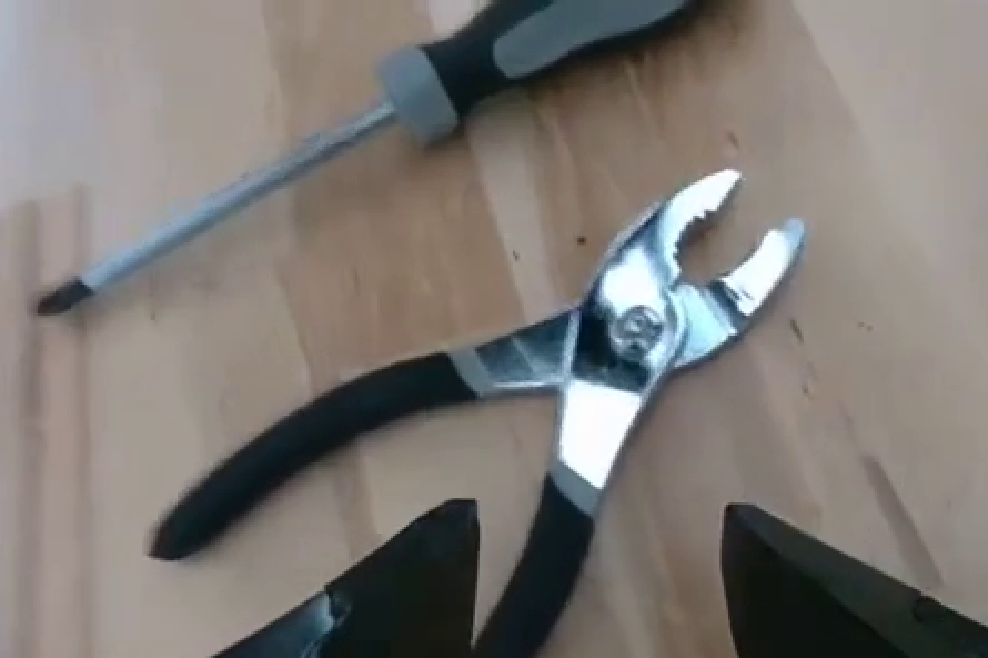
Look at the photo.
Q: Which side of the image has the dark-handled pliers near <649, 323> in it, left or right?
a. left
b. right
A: b
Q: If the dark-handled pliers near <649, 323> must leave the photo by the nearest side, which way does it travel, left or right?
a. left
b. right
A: b
